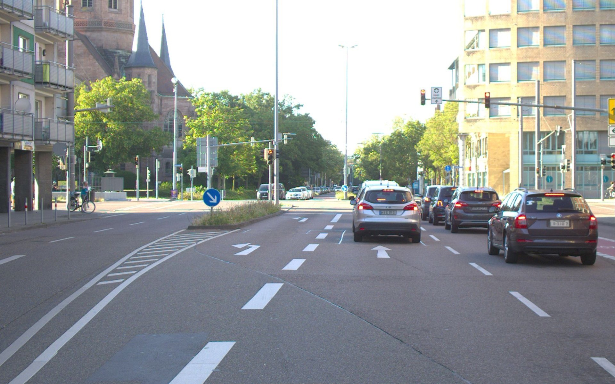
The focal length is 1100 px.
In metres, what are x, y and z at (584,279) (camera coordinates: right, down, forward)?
(4.54, 1.48, 17.88)

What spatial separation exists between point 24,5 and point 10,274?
109 ft

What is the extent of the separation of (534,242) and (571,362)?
11274 mm

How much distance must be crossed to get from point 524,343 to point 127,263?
11.3 meters

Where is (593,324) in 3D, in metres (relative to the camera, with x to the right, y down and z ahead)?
(3.14, 1.47, 11.93)

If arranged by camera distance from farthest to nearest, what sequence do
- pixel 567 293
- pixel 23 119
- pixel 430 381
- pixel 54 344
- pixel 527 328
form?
pixel 23 119
pixel 567 293
pixel 527 328
pixel 54 344
pixel 430 381

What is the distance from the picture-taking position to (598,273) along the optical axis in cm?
1926

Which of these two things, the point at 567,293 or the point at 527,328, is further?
the point at 567,293

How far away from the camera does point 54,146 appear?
5682 cm

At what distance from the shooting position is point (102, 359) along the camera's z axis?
9244 millimetres

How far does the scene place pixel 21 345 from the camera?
33.2 ft

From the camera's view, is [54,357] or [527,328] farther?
[527,328]

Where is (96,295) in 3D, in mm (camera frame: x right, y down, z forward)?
(-2731, 1399, 14368)

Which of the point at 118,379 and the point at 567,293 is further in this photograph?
the point at 567,293

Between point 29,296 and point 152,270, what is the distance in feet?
13.3

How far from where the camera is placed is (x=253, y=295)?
14.1 metres

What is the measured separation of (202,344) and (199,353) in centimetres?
55

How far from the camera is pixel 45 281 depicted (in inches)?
662

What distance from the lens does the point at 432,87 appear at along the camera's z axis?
186 feet

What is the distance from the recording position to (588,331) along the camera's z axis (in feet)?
37.0

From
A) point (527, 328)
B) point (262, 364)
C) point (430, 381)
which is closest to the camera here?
point (430, 381)

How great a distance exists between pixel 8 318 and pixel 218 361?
13.5 ft

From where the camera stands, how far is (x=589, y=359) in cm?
950
